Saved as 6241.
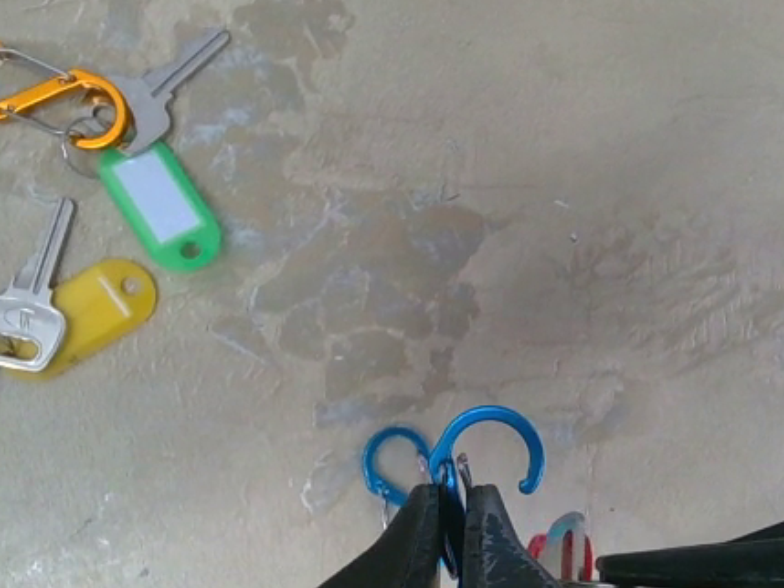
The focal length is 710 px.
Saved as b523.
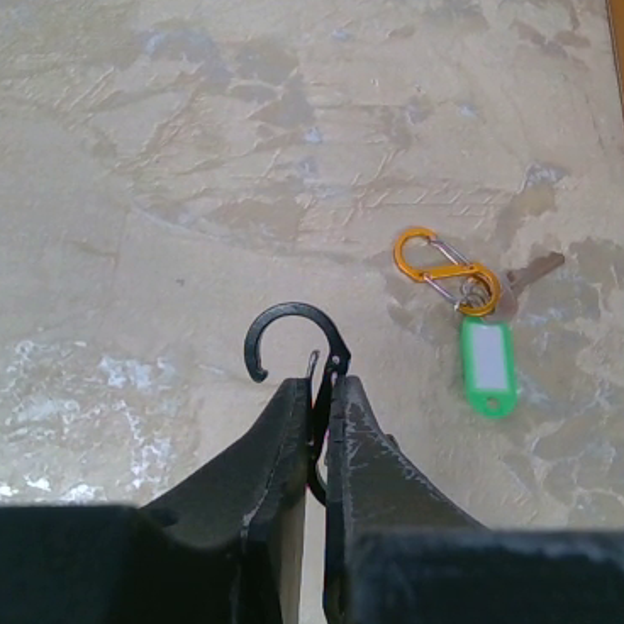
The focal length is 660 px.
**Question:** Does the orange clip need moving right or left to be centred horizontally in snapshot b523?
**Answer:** left

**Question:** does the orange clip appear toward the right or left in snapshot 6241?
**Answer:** left

